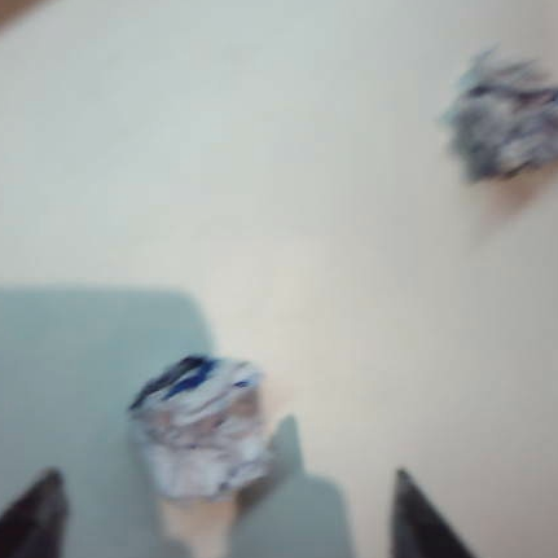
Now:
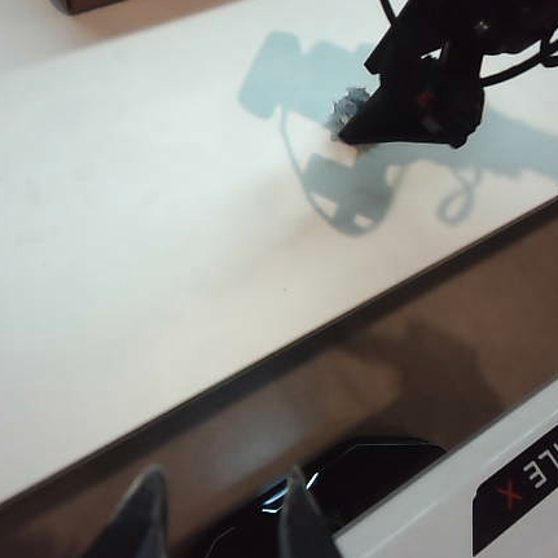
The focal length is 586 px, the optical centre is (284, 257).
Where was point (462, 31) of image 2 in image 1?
moved
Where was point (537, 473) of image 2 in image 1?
out of view
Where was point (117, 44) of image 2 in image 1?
out of view
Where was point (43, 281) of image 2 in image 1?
out of view
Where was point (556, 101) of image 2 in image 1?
out of view
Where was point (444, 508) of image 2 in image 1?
out of view
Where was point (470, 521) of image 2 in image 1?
out of view
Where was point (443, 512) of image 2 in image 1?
out of view
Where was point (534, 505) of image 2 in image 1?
out of view
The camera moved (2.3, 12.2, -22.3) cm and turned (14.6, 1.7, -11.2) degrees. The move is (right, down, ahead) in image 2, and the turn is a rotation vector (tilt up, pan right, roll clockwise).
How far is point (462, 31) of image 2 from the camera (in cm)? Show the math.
Same point in image 1: it moved, so can't triangulate
Depth by eye ~ 30.5 cm
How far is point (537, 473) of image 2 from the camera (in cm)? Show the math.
Same point in image 1: out of view, so can't triangulate
Depth by eye ~ 34.7 cm
